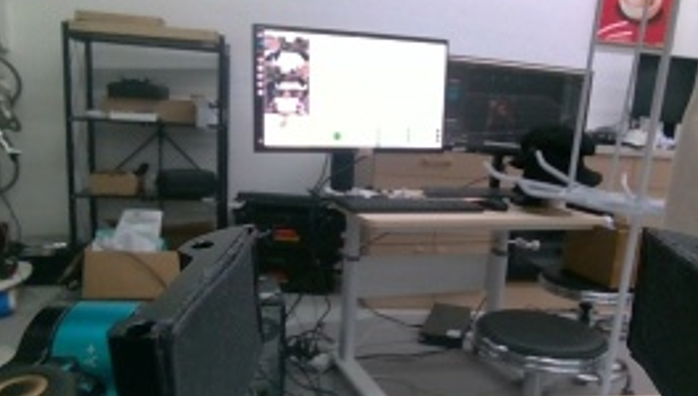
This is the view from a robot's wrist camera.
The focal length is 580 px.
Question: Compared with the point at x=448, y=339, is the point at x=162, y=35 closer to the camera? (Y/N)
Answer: N.

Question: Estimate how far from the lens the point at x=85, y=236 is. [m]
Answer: The depth is 3.12 metres.

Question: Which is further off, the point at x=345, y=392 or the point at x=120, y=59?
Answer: The point at x=120, y=59 is the farther one.

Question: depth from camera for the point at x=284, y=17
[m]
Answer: Estimated at 3.10 metres.

